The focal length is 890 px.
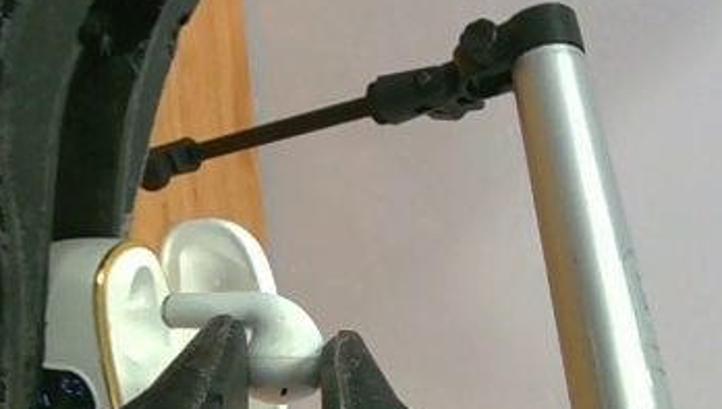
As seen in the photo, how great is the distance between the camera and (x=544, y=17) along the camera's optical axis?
0.373 meters

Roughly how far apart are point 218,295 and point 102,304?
2.1cm

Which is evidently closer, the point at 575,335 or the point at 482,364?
the point at 575,335

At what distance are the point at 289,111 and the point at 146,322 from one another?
0.645 meters

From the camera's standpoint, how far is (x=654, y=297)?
63.4 centimetres

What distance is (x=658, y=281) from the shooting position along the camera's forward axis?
635mm

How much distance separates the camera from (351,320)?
74.2cm

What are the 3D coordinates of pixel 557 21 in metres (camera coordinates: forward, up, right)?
(0.373, 0.075, 0.080)

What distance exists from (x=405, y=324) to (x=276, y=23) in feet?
0.983

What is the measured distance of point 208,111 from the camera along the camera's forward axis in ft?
2.476

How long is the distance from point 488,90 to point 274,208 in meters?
0.428

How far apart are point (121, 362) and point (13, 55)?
61 millimetres

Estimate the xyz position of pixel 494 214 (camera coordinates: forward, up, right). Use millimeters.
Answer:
(699, -8, 103)

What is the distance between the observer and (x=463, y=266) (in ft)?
2.318

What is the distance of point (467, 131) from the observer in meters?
0.715

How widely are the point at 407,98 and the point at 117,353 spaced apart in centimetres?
27.0

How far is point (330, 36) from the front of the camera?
786 mm

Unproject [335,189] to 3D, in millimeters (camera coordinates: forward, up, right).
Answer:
(769, 12, -23)

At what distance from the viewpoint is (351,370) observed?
0.387 ft
